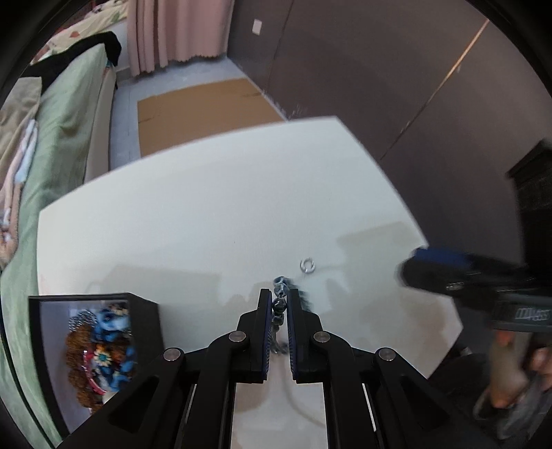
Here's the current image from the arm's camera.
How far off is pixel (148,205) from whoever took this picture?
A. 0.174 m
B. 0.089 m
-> A. 0.174 m
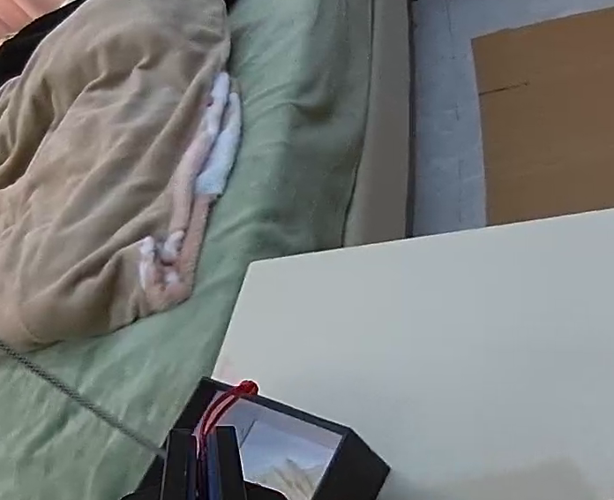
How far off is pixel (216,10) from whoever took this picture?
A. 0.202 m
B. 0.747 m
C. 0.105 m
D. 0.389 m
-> B. 0.747 m
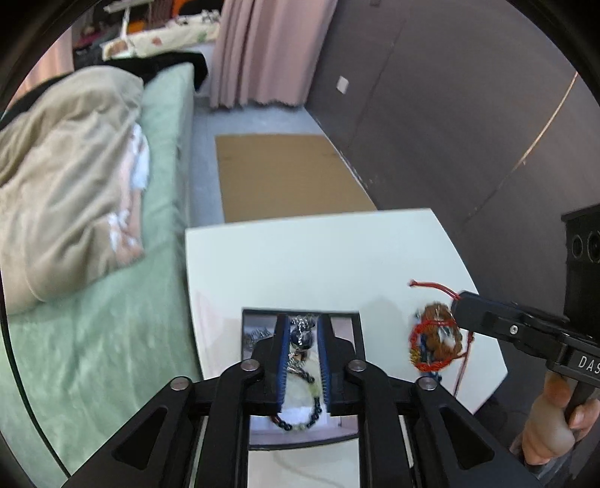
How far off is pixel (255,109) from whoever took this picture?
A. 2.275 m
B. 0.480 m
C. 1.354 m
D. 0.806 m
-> C. 1.354 m
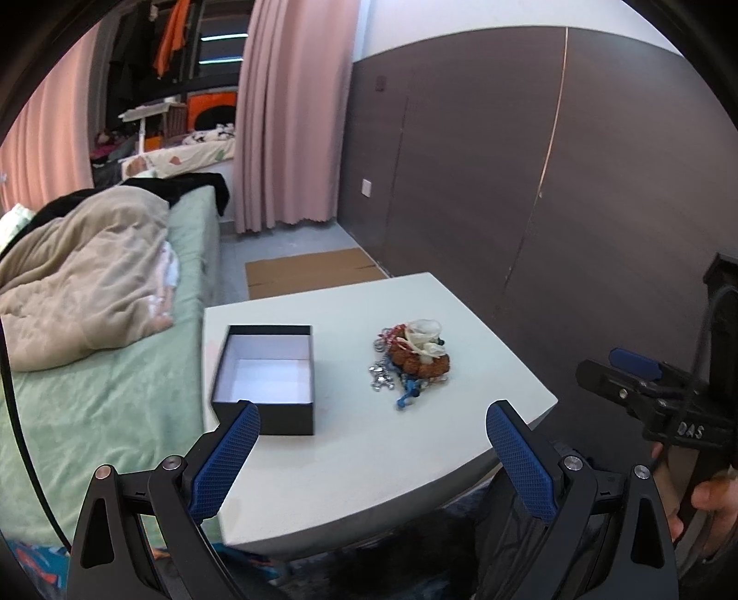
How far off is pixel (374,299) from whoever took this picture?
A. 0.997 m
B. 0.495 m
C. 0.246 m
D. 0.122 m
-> B. 0.495 m
